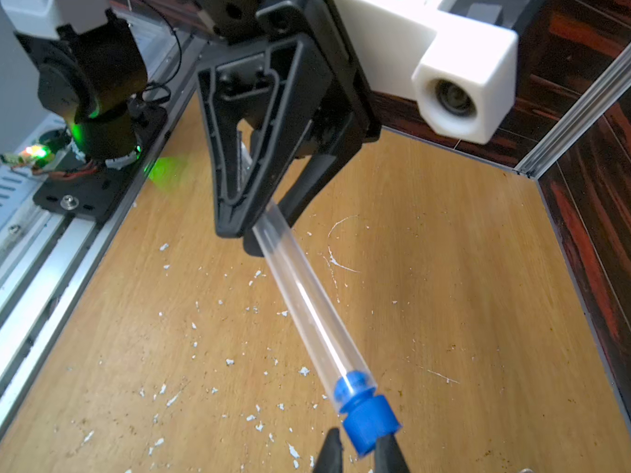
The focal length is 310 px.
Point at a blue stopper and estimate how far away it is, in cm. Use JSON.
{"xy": [371, 421], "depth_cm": 9.8}
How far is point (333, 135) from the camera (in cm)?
15.9
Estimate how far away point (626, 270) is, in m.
0.50
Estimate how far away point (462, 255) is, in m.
0.53
